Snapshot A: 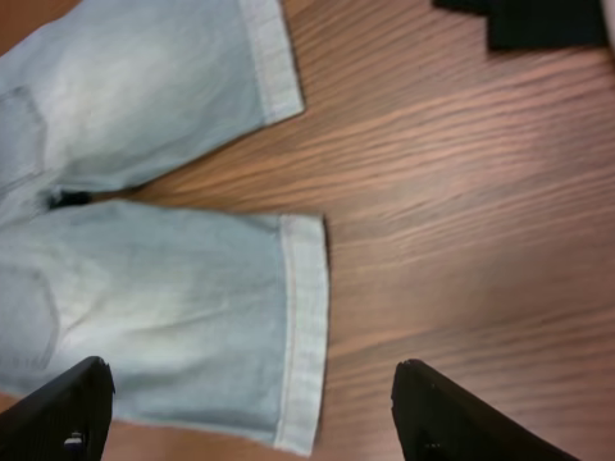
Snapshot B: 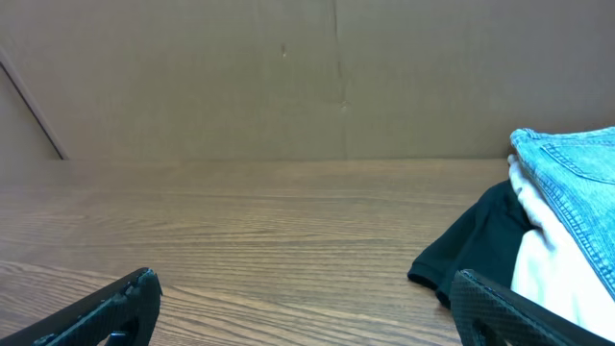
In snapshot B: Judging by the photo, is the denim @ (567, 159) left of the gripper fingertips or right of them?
right
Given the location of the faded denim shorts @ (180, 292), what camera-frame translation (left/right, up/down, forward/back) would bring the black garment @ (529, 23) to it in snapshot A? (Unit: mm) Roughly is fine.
left 249mm, down 195mm, forward 143mm
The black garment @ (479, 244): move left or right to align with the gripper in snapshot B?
left
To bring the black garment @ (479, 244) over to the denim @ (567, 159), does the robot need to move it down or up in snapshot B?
up
